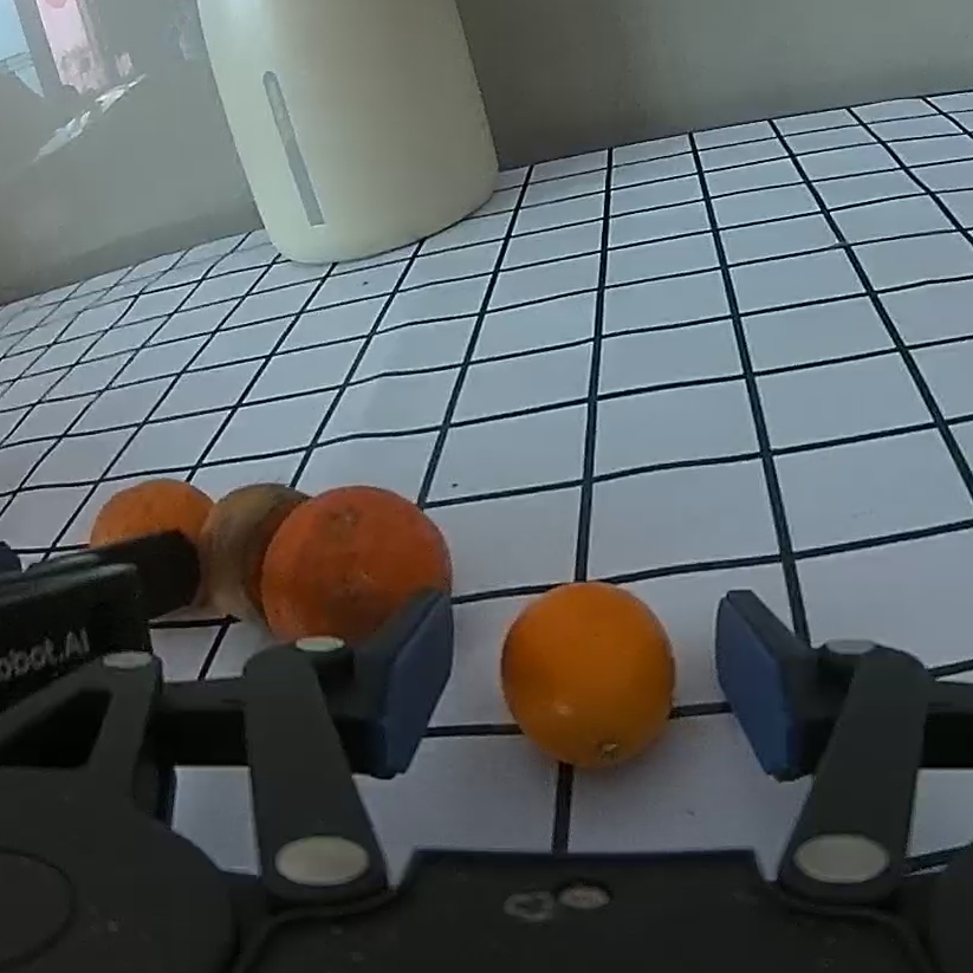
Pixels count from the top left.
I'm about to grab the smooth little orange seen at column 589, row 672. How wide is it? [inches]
1.1 inches
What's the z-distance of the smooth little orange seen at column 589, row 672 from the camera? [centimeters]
12.8 centimeters
